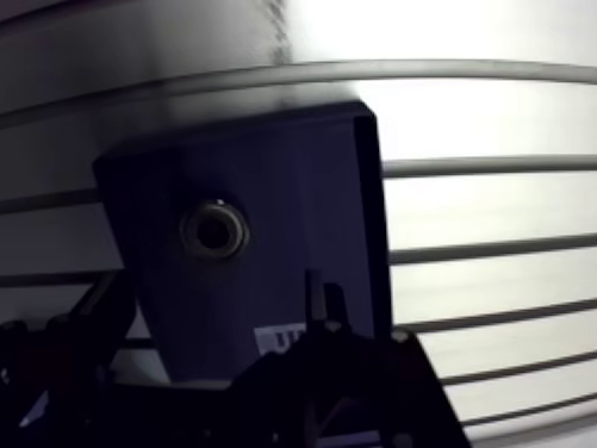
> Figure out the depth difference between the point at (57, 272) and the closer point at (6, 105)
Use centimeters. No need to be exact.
4 cm
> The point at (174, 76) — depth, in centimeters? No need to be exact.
20 cm
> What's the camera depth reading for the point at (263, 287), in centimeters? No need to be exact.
24 cm
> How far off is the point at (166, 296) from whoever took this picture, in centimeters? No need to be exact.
24 cm
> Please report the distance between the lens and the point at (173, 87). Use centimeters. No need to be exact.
21 cm
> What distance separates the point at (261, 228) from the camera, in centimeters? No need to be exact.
23 cm
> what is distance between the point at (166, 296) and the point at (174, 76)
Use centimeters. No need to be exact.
12 cm
